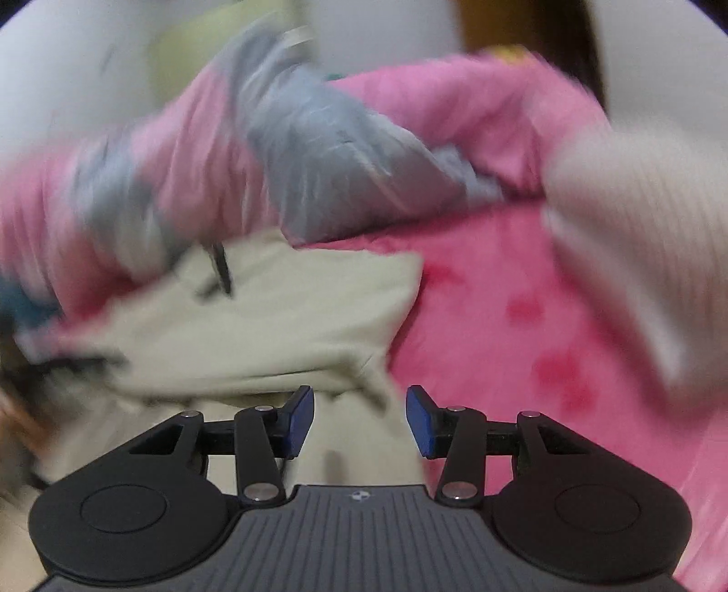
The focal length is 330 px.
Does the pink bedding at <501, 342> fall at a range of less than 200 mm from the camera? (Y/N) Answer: N.
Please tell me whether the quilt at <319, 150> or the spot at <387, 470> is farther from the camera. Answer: quilt at <319, 150>
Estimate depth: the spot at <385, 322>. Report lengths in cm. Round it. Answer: 28
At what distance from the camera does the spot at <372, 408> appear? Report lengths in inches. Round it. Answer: 8
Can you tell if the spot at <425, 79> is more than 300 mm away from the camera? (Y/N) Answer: Y.
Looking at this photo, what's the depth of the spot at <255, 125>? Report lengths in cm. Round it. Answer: 43
